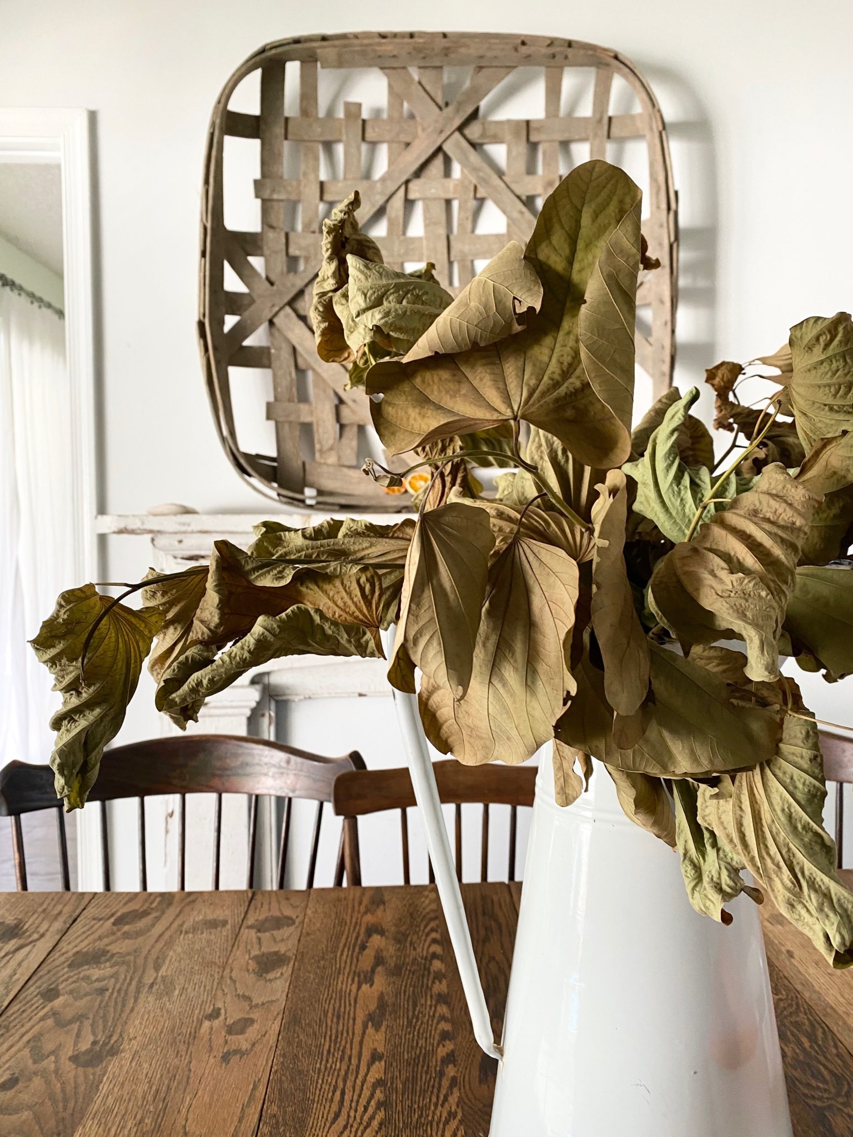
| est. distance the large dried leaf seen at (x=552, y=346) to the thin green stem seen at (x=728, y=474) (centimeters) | 14.2 |
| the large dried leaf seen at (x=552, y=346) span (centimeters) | 18.5 |
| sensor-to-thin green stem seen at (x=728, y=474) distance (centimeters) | 70.0 |
